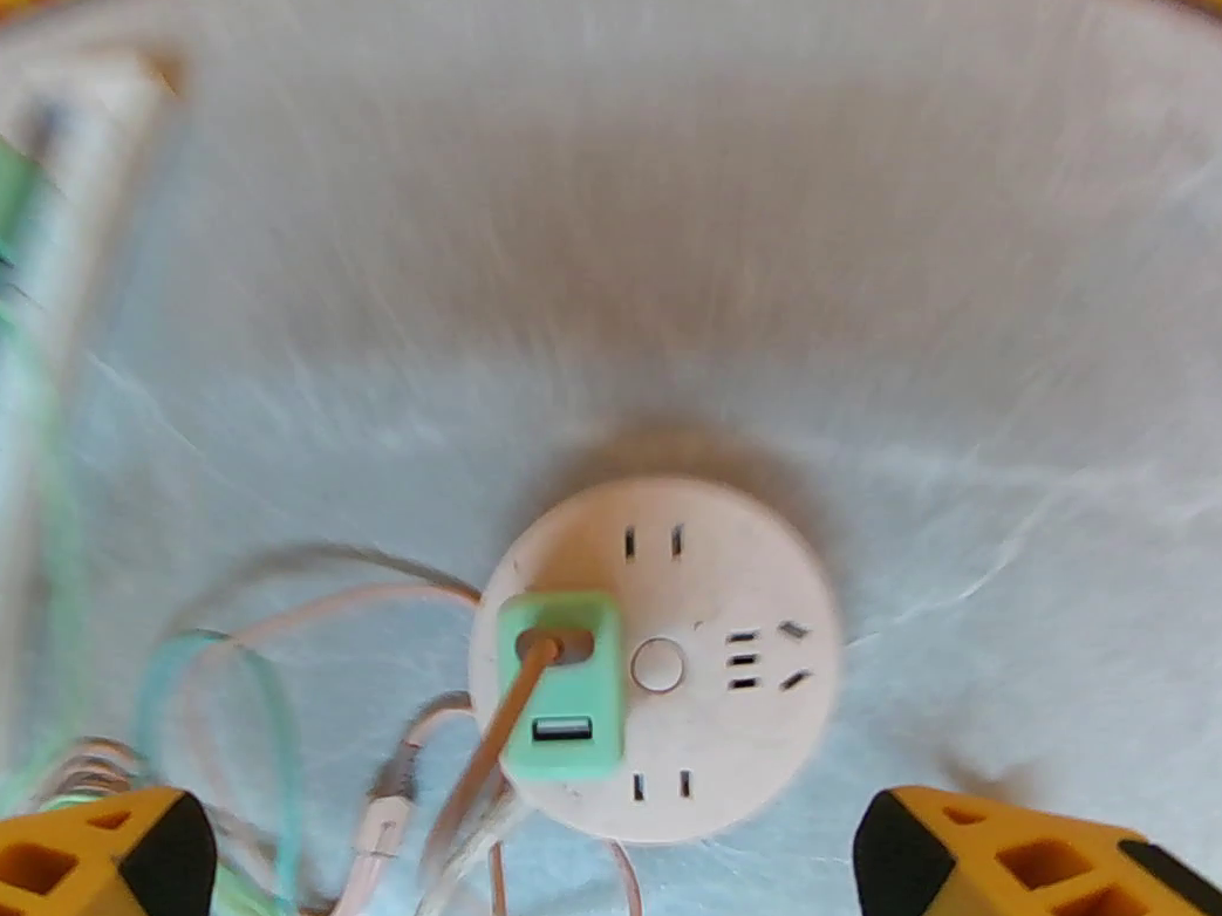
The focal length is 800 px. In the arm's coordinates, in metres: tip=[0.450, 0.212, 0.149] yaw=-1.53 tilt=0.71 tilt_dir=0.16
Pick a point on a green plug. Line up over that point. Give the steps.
Green plug: pixel (564, 685)
Going straight down, the gripper lands at: (567, 721)
Gap right in the picture ≈ -0.001 m
Gap up in the picture ≈ 0.009 m
Picture right, in the arm's axes = (cos(yaw), sin(yaw)) = (cos(-1.53), sin(-1.53)) = (0.041, -0.999)
Picture up, in the arm's axes = (-sin(yaw), cos(yaw)) = (0.999, 0.041)
Move = gap right * picture right + gap up * picture up = -0.001 * (0.041, -0.999) + 0.009 * (0.999, 0.041) = (0.009, 0.001) m
Target = tip + move = (0.450, 0.212) + (0.009, 0.001) = (0.459, 0.213) m
Length of the move = sqrt(0.009^2 + 0.001^2) = 0.009 m
Lined up already (within 0.02 m)? 0.009 < 0.02, so yes
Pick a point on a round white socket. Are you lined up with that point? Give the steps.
Round white socket: pixel (710, 586)
Going straight down, the gripper lands at: (567, 721)
Gap right in the picture ≈ 0.037 m
Gap up in the picture ≈ 0.033 m
Picture right, in the arm's axes = (cos(yaw), sin(yaw)) = (cos(-1.53), sin(-1.53)) = (0.041, -0.999)
Picture up, in the arm's axes = (-sin(yaw), cos(yaw)) = (0.999, 0.041)
Move = gap right * picture right + gap up * picture up = 0.037 * (0.041, -0.999) + 0.033 * (0.999, 0.041) = (0.034, -0.036) m
Target = tip + move = (0.450, 0.212) + (0.034, -0.036) = (0.484, 0.176) m
Length of the move = sqrt(0.034^2 + (-0.036)^2) = 0.050 m
Lined up (within 0.02 m)? 0.050 >= 0.02, so no
